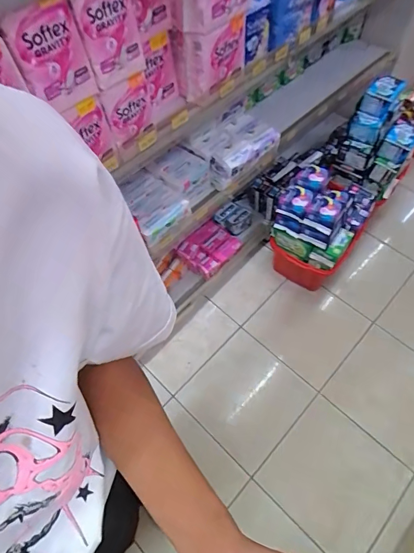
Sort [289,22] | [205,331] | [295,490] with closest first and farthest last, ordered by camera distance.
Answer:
[289,22]
[295,490]
[205,331]

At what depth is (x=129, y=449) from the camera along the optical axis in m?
0.359

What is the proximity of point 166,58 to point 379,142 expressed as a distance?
110.5 cm

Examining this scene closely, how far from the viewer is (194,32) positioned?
30.93 inches

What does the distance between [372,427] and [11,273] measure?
4.935 ft

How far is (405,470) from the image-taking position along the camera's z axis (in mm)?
1283

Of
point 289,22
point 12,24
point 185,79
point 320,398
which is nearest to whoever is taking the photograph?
point 12,24

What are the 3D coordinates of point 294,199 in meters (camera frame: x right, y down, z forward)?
(0.342, -0.302, 1.408)

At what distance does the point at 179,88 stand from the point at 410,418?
1.430m

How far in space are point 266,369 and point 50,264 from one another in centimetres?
144.3

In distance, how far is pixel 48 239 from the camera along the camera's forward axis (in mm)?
187

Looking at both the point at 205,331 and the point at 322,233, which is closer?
the point at 322,233

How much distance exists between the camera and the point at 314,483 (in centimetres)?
124.8

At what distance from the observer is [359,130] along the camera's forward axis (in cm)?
158.7

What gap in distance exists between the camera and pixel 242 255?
1733mm

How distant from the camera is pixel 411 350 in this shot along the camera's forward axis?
1580mm

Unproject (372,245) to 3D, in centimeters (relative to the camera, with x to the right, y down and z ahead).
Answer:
(96.2, -18.0, 208.7)

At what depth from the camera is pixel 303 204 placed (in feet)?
4.589

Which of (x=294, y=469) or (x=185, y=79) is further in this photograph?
(x=294, y=469)

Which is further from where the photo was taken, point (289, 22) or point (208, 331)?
point (208, 331)

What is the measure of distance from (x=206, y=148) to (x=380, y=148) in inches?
32.96

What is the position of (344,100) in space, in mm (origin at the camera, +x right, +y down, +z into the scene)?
(706, -902, 1852)

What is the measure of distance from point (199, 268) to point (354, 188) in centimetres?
81.6
